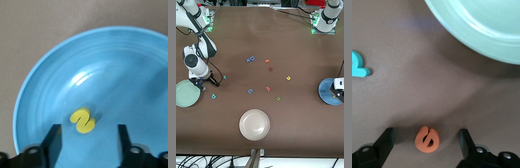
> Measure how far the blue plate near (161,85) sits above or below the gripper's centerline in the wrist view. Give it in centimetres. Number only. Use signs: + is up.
4.0
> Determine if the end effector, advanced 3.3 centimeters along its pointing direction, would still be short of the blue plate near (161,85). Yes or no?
no
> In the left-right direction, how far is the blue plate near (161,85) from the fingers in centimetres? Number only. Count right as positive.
7.0
